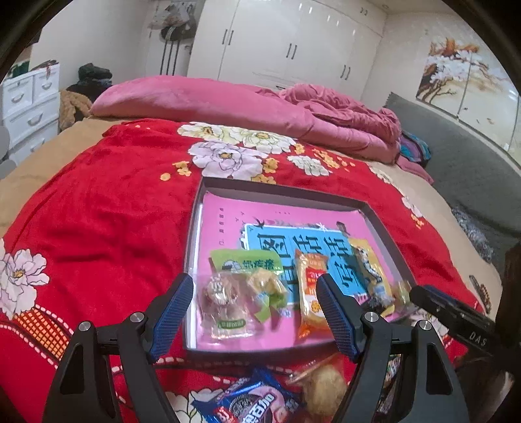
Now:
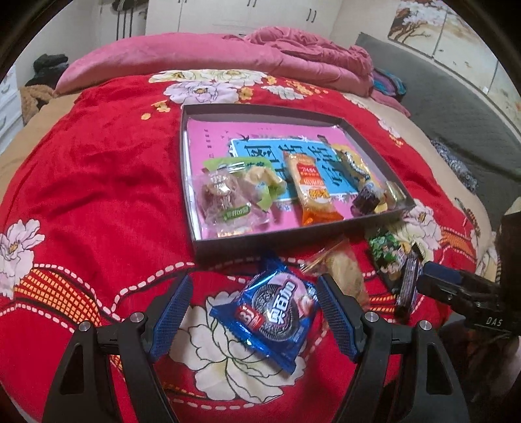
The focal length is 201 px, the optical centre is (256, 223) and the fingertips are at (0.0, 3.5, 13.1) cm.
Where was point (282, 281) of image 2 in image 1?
[262, 393]
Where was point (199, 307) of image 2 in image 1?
[182, 396]
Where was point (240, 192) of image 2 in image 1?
[240, 299]
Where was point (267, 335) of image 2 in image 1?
out of view
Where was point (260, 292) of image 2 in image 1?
[239, 399]
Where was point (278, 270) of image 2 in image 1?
[261, 383]
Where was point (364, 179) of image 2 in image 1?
[375, 281]
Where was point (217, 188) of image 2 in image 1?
[216, 297]
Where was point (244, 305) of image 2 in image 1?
[221, 408]
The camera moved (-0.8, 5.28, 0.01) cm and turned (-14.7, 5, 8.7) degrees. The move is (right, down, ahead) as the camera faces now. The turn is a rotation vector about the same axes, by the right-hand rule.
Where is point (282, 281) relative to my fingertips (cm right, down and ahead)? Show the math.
Match in image 1: (262, 393)
Lens distortion: too large to triangulate
Depth ~ 14.3 cm
Right of the camera ~ 1.9 cm
Down from the camera ~ 4.3 cm
From the fingertips = (right, down, depth) - fingertips = (1.9, 4.3, 14.3) - (0.0, 3.5, 13.1) = (1.9, 0.8, 1.2) cm
Between the fingers? maybe
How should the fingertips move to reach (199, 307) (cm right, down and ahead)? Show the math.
Match in image 1: (182, 396)
Lens distortion: too large to triangulate
Depth ~ 13.3 cm
Right of the camera ~ -4.1 cm
Down from the camera ~ 6.1 cm
From the fingertips = (right, down, depth) - fingertips = (-4.1, 6.1, 13.3) - (0.0, 3.5, 13.1) = (-4.1, 2.6, 0.2) cm
Between the fingers? no
